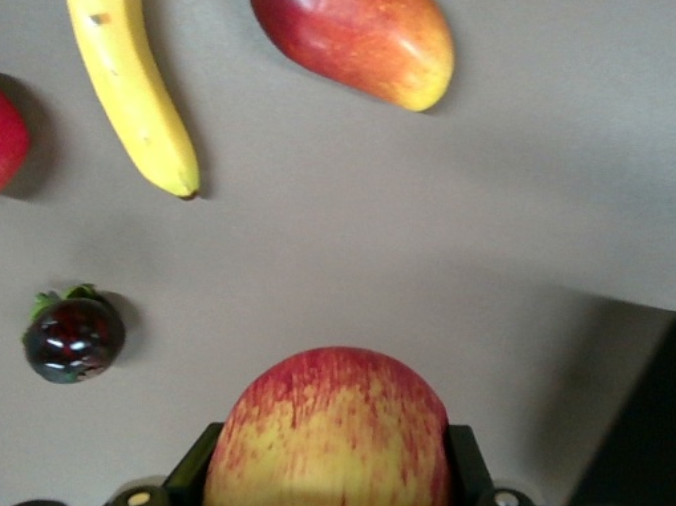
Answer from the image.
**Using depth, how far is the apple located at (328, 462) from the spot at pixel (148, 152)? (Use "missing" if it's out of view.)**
24.9 cm

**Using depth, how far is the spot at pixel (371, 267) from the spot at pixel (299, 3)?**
16.9 cm

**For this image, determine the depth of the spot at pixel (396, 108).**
31.8 cm

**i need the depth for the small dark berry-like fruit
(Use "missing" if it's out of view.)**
34.5 cm

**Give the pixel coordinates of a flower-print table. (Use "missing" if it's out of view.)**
missing

